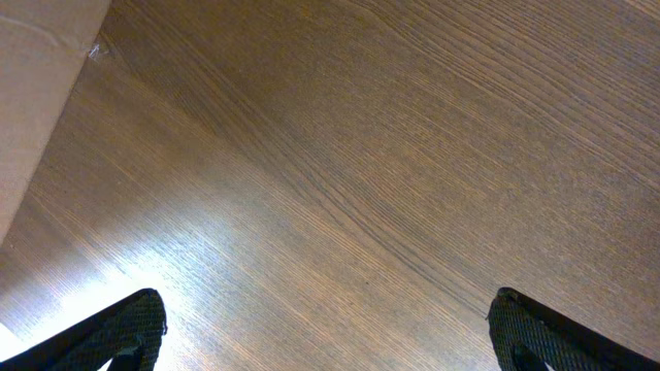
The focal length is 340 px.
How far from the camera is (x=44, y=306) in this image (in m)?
0.422

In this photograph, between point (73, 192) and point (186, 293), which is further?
point (73, 192)

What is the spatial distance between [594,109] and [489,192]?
10.2 centimetres

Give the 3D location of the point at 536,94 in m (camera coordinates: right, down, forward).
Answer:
(0.169, -0.076, 0.274)

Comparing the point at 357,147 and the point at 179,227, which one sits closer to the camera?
the point at 357,147

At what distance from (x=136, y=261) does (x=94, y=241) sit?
63 mm

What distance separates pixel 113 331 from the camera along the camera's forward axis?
7.4cm

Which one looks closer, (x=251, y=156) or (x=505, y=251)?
(x=505, y=251)

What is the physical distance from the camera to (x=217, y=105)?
1.131 ft

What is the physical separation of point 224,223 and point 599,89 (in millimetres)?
357

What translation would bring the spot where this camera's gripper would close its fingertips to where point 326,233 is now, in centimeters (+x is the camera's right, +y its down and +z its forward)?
(-0.4, 1.2, 23.0)

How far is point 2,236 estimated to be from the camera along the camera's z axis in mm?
430

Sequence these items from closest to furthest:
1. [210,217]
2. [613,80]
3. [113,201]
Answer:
[613,80]
[210,217]
[113,201]

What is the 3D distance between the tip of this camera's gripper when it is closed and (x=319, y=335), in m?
0.265

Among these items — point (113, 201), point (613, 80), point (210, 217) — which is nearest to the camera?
point (613, 80)

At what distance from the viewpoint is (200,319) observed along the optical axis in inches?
14.43

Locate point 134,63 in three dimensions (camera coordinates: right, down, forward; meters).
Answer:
(-0.217, -0.136, 0.366)

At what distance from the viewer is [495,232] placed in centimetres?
28.8

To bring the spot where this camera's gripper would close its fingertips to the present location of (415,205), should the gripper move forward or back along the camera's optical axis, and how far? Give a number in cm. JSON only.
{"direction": "forward", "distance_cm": 20.8}

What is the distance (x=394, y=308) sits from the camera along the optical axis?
31.4 centimetres

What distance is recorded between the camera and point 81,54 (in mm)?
378

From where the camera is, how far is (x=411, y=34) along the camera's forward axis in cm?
29.5

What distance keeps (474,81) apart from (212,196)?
27.5cm

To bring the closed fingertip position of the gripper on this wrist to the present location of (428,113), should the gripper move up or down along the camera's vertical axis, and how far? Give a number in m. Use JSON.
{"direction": "up", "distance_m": 0.098}

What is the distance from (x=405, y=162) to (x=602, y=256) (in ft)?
0.578

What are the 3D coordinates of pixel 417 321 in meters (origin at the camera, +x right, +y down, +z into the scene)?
(0.079, 0.125, 0.310)

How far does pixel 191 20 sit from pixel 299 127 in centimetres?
16.5
